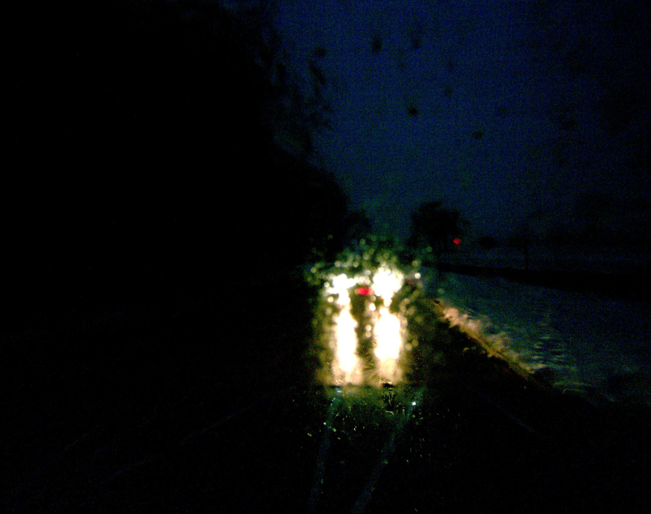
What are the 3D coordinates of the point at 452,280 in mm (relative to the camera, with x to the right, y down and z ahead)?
(5962, 1093, 11422)

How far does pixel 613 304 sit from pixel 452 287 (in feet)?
13.6

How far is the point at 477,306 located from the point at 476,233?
2194 centimetres

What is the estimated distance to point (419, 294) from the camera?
357 inches

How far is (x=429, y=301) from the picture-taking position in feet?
25.3

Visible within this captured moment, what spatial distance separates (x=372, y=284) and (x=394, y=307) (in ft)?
3.19

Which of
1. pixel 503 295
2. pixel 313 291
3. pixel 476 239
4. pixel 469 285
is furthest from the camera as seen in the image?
pixel 476 239

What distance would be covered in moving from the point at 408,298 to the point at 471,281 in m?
3.91

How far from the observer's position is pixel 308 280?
14.9 m

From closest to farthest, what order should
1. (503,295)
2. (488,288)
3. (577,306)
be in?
(577,306) < (503,295) < (488,288)

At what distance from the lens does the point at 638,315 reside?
15.1 ft

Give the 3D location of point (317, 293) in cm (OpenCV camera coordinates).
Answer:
(-31, 159, 1093)

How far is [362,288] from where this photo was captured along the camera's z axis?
7406 mm

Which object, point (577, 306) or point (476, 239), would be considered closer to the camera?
point (577, 306)

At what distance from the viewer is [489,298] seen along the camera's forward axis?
7.00 metres

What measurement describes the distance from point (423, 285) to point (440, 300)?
3121 mm

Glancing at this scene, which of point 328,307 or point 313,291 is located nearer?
point 328,307

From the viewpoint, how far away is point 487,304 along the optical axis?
6.36 m

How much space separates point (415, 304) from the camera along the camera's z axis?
7790mm

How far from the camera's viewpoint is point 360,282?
307 inches

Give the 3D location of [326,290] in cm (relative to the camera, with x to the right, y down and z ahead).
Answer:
(11, 157, 1179)

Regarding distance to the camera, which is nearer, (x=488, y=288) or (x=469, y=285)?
(x=488, y=288)

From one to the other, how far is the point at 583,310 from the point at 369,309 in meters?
4.91
